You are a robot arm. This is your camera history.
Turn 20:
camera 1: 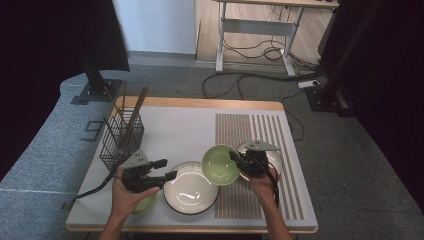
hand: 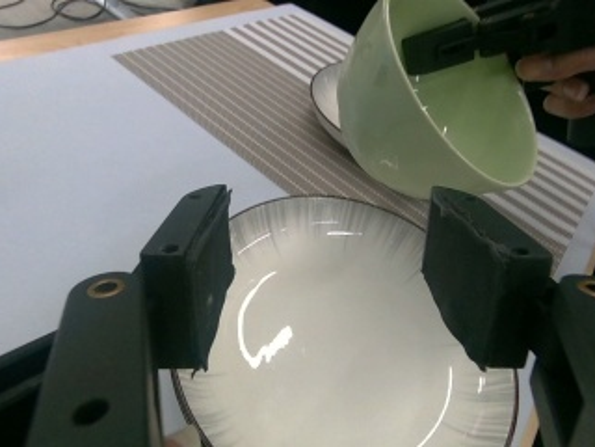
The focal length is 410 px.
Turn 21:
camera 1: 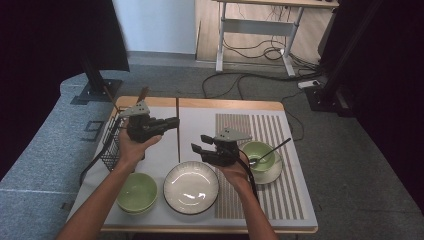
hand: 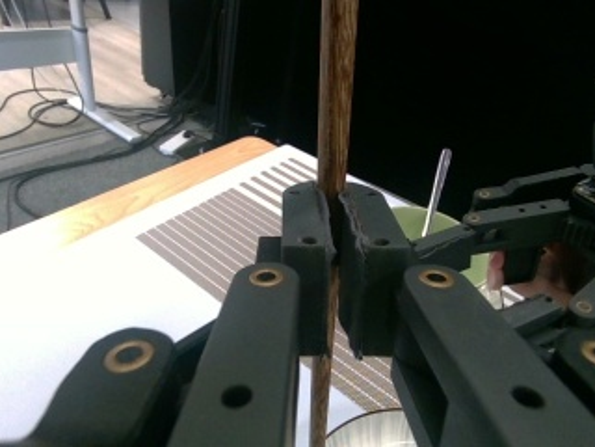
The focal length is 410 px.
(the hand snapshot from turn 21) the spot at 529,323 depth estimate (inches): 6
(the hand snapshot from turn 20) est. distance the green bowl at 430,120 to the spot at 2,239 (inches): 10
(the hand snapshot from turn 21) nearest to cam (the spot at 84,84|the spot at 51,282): spot at 51,282
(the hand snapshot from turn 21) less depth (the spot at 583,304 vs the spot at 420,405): spot at 420,405
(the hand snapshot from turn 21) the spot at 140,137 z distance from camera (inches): 72
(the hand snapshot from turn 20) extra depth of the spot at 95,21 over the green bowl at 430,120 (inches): 64
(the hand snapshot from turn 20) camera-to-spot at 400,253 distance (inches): 11
